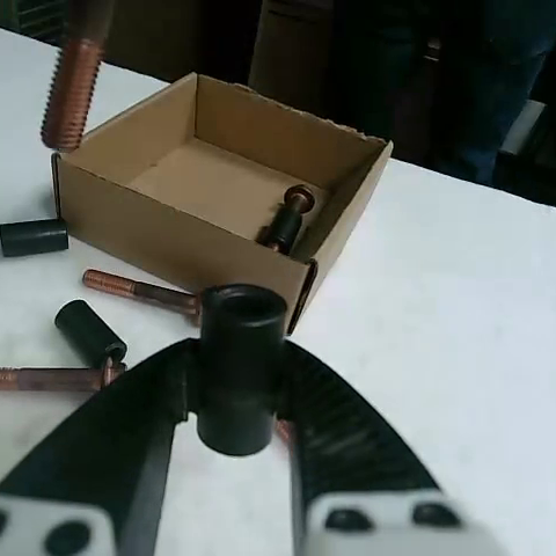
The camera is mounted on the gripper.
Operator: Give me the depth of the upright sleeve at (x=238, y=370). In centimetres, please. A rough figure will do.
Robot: 12 cm
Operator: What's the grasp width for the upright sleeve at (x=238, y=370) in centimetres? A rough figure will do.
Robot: 2 cm
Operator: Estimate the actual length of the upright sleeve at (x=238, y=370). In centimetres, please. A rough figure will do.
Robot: 4 cm
